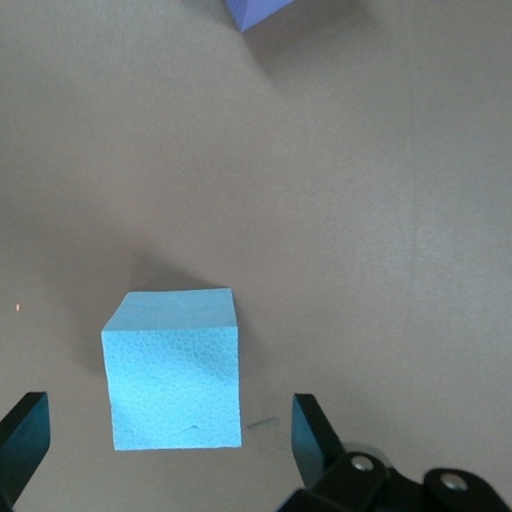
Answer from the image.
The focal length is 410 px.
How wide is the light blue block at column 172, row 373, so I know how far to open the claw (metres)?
It measures about 0.058 m.

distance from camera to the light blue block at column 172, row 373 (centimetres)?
Close to 18.0 cm.

